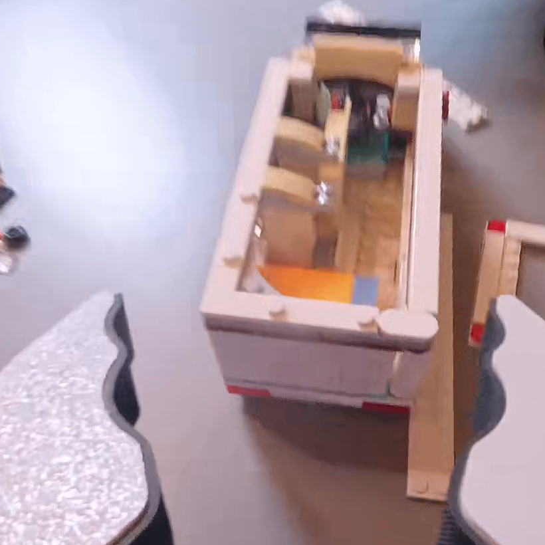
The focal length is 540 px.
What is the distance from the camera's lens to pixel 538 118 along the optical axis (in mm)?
284

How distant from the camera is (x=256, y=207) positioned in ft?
0.556

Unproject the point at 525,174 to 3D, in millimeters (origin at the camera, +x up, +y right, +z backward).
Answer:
(47, 125, -261)

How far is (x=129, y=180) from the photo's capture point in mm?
275

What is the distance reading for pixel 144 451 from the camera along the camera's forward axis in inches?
3.19

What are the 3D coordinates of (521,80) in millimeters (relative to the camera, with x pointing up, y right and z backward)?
(105, 140, -302)

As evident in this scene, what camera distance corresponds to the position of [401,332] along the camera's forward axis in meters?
0.139

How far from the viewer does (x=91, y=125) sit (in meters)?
0.300

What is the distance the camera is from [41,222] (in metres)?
0.262

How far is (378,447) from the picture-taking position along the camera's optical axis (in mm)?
187

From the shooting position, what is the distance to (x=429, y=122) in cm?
18.9
